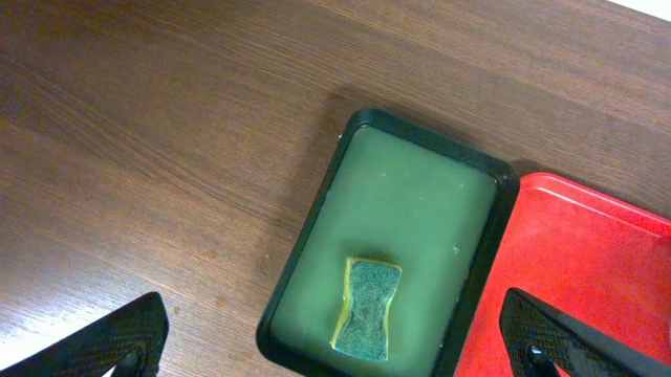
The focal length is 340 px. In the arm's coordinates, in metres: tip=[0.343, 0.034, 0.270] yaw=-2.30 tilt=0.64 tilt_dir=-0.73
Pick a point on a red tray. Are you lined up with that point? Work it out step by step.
Red tray: at (583, 254)
Spot straight below the gripper: (334, 268)
Offset right in the image ≈ 0.275 m
Offset up in the image ≈ 0.015 m
Image right, in the arm's axes = (cos(yaw), sin(yaw)) = (cos(-2.30), sin(-2.30)) = (-0.666, -0.746)
Image up, in the arm's axes = (-sin(yaw), cos(yaw)) = (0.746, -0.666)
Move = offset right × image right + offset up × image up = 0.275 × (-0.666, -0.746) + 0.015 × (0.746, -0.666) = (-0.172, -0.215) m
Target = tip + move = (0.343, 0.034) + (-0.172, -0.215) = (0.171, -0.181) m
Length of the move = √((-0.172)² + (-0.215)²) = 0.275 m
Lined up (within 0.02 m)? 0.275 ≥ 0.02, so no
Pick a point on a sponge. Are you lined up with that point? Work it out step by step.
Sponge: at (360, 340)
Spot straight below the gripper: (334, 268)
Offset right in the image ≈ 0.025 m
Offset up in the image ≈ -0.067 m
Image right, in the arm's axes = (cos(yaw), sin(yaw)) = (cos(-2.30), sin(-2.30)) = (-0.666, -0.746)
Image up, in the arm's axes = (-sin(yaw), cos(yaw)) = (0.746, -0.666)
Move = offset right × image right + offset up × image up = 0.025 × (-0.666, -0.746) + (-0.067) × (0.746, -0.666) = (-0.067, 0.026) m
Target = tip + move = (0.343, 0.034) + (-0.067, 0.026) = (0.276, 0.060) m
Length of the move = √((-0.067)² + 0.026²) = 0.072 m
Lined up (within 0.02 m)? 0.072 ≥ 0.02, so no
